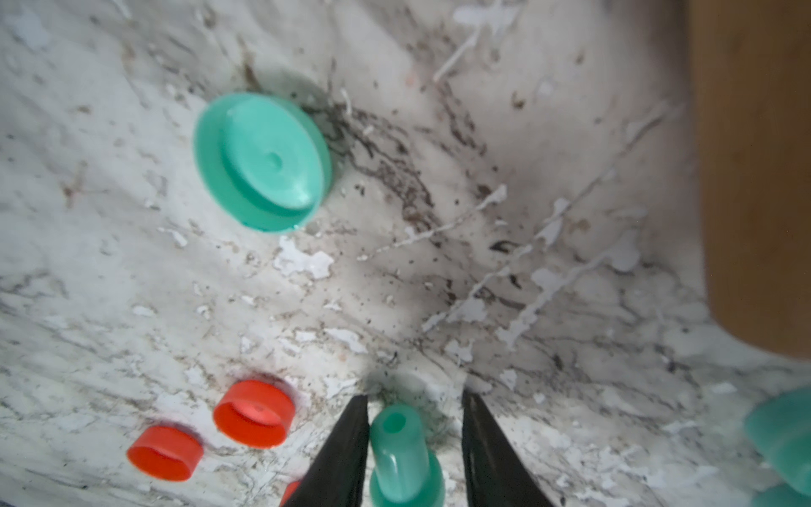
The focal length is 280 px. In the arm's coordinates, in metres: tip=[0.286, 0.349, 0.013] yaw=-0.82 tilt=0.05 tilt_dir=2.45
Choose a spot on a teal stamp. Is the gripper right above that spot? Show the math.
Teal stamp: at (401, 456)
Where the gripper would land: (409, 413)
Error right in the picture ≈ -0.001 m
Error up in the picture ≈ -0.001 m
Picture right, in the arm's axes = (cos(yaw), sin(yaw)) = (cos(-0.82), sin(-0.82)) = (0.682, -0.731)
Picture up, in the arm's axes = (-sin(yaw), cos(yaw)) = (0.731, 0.682)
Move = error right × picture right + error up × picture up = -0.001 × (0.682, -0.731) + (-0.001) × (0.731, 0.682) = (-0.001, 0.000) m
Goal = tip + move = (0.286, 0.349) + (-0.001, 0.000) = (0.285, 0.349) m
Distance to move = √((-0.001)² + 0.000²) = 0.001 m
Lined up (within 0.02 m)? 0.001 < 0.02, so yes
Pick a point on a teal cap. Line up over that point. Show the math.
Teal cap: at (263, 159)
Where the gripper would land: (409, 413)
Error right in the picture ≈ -0.032 m
Error up in the picture ≈ 0.077 m
Picture right, in the arm's axes = (cos(yaw), sin(yaw)) = (cos(-0.82), sin(-0.82)) = (0.682, -0.731)
Picture up, in the arm's axes = (-sin(yaw), cos(yaw)) = (0.731, 0.682)
Move = error right × picture right + error up × picture up = -0.032 × (0.682, -0.731) + 0.077 × (0.731, 0.682) = (0.034, 0.076) m
Goal = tip + move = (0.286, 0.349) + (0.034, 0.076) = (0.320, 0.425) m
Distance to move = √(0.034² + 0.076²) = 0.083 m
Lined up before moving (within 0.02 m)? 0.083 ≥ 0.02, so no
